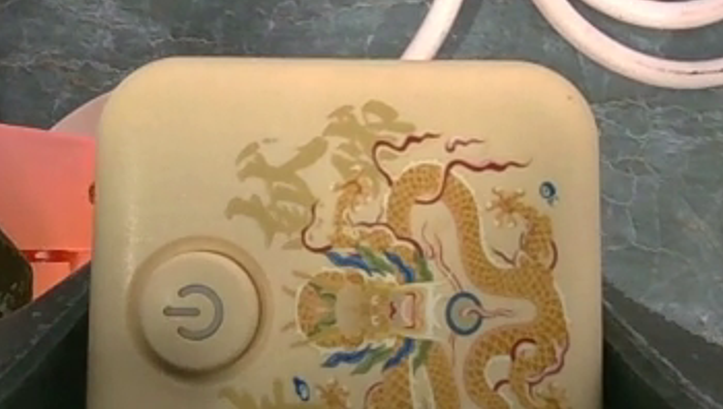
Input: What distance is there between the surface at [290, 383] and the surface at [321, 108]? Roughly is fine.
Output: 3 centimetres
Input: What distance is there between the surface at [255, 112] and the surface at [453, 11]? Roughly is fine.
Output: 15 centimetres
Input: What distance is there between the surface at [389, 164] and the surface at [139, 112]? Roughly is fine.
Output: 3 centimetres
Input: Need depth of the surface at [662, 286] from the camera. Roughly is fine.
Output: 24 centimetres
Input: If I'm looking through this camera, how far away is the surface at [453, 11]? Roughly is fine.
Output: 24 centimetres
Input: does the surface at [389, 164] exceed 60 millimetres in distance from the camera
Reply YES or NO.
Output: YES
